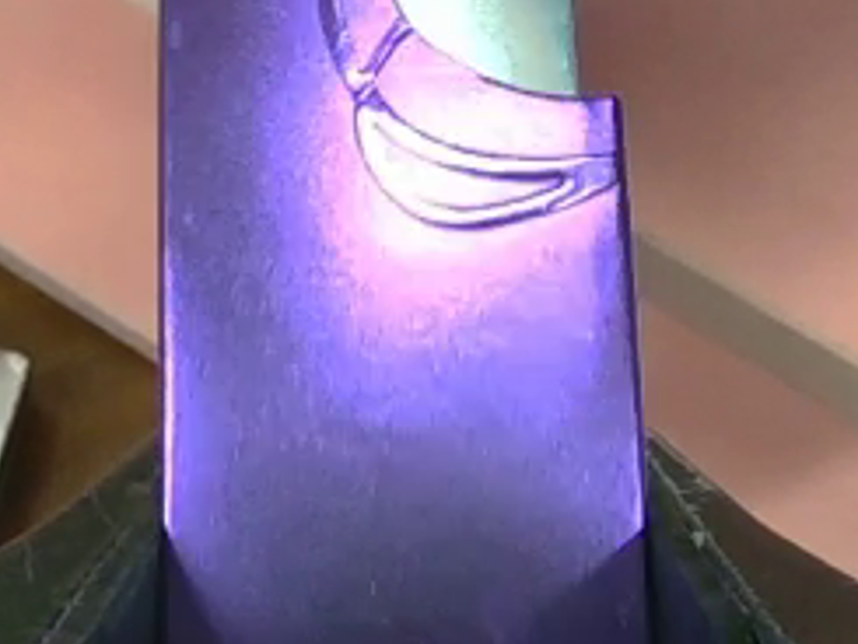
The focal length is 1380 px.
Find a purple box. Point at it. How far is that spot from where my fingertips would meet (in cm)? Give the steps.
Where the fingertips would meet: at (407, 446), depth ≈ 14.9 cm
Purple box: at (397, 302), depth ≈ 12.0 cm
Ahead = object depth - fingertip depth = 12.0 - 14.9 = -2.9 cm
Right of the fingertips ≈ -0.1 cm
Down from the fingertips ≈ -1.6 cm
Distance = sqrt(ahead^2 + right^2 + down^2) = sqrt((-2.9)^2 + (-0.1)^2 + (-1.6)^2) = 3.3 cm
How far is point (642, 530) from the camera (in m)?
0.114
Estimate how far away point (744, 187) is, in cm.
17.8
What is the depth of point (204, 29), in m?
0.126
